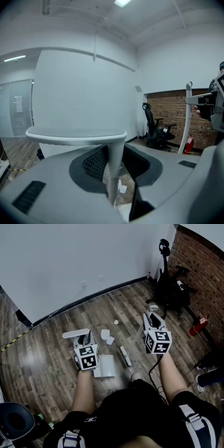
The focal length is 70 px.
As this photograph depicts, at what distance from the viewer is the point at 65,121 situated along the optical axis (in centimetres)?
92.8

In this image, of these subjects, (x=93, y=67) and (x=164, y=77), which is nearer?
(x=93, y=67)

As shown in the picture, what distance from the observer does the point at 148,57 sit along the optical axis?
4.707ft

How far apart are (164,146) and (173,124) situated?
0.685m

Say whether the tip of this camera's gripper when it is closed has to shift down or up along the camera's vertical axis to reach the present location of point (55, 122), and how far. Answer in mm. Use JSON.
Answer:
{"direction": "down", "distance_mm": 114}

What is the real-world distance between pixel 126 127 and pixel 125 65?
5.384 ft

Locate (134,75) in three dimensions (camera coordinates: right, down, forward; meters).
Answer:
(0.666, -1.106, 1.756)

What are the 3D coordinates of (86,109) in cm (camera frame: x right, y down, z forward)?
(-44.5, -4.2, 111.0)

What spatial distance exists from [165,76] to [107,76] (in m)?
1.404

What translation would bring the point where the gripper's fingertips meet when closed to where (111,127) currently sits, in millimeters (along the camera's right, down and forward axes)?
(-26, 285, 1302)

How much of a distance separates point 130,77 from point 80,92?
1371mm

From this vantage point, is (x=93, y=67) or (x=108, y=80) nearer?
(x=93, y=67)

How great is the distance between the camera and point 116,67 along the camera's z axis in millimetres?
1395

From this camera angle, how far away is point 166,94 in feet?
4.377

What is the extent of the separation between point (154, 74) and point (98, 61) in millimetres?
1419

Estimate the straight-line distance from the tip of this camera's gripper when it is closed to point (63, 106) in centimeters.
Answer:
111.4

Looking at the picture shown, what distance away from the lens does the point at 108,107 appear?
134.4cm

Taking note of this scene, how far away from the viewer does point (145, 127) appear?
6.144 feet

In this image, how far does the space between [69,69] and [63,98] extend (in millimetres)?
492

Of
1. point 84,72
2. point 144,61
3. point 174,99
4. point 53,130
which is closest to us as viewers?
point 53,130

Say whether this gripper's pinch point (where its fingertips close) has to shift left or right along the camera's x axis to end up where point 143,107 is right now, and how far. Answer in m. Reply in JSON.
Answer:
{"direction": "right", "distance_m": 0.639}

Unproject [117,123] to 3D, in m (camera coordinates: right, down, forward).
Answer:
(0.125, 0.257, 1.497)

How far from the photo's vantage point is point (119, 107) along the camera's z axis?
1.508m

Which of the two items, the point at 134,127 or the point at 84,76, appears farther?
the point at 134,127

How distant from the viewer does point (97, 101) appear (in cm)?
121.6

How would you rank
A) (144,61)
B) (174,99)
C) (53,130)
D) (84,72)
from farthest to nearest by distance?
(144,61)
(174,99)
(84,72)
(53,130)

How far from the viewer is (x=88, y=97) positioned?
44.00 inches
